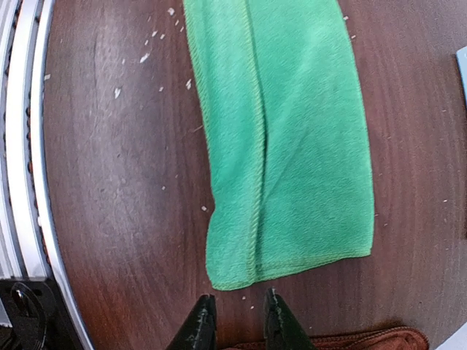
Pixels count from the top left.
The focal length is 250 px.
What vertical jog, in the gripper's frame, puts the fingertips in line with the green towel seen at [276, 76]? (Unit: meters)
0.083m up
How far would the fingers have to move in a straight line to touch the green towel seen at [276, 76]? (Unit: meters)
around 0.156m
